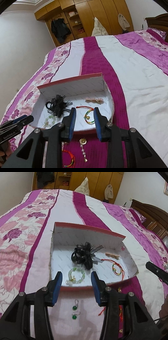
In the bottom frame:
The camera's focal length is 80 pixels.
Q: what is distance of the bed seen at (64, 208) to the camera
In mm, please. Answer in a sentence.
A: In this image, the depth of the bed seen at (64, 208) is roughly 555mm.
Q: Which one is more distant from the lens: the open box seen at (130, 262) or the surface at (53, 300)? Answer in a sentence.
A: Of the open box seen at (130, 262) and the surface at (53, 300), the more distant from the viewpoint is the open box seen at (130, 262).
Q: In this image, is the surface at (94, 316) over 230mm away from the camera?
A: No.
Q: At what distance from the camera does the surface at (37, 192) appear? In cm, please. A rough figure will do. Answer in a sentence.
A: From the lens, the surface at (37, 192) is about 67cm away.
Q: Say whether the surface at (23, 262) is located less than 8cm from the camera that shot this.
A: No.
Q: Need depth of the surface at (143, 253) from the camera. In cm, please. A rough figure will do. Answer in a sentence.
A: In this image, the depth of the surface at (143, 253) is roughly 42cm.
